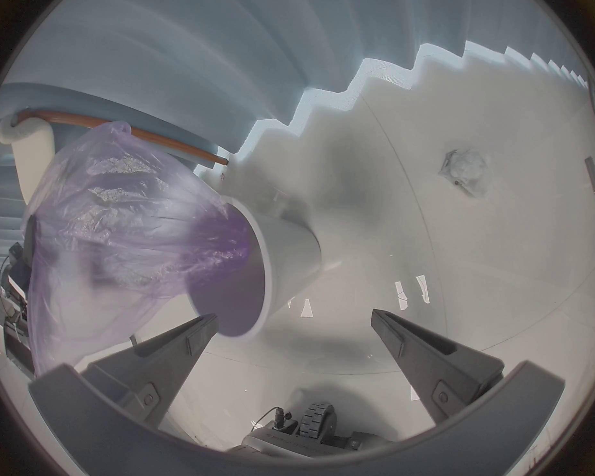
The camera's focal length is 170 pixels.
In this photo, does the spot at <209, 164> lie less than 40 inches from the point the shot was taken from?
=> yep
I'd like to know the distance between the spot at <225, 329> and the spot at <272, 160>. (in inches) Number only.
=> 17.9
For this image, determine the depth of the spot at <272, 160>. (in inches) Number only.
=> 19.1
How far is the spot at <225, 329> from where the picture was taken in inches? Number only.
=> 9.4
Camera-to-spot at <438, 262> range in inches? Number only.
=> 11.2
